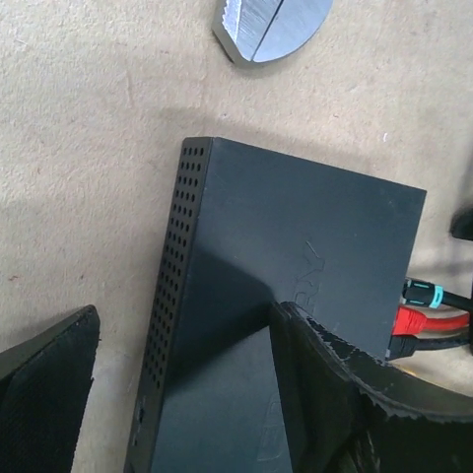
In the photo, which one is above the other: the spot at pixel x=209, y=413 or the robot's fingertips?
The robot's fingertips.

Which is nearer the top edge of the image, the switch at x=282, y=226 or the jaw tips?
The switch at x=282, y=226.

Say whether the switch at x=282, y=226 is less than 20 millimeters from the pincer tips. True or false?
False.

